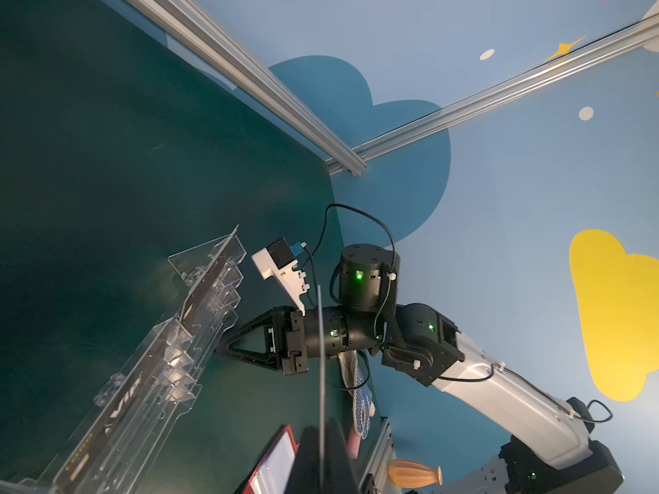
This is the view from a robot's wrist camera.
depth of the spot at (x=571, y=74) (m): 0.64
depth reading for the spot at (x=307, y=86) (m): 0.52
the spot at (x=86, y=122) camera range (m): 0.25
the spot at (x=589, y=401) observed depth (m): 0.66
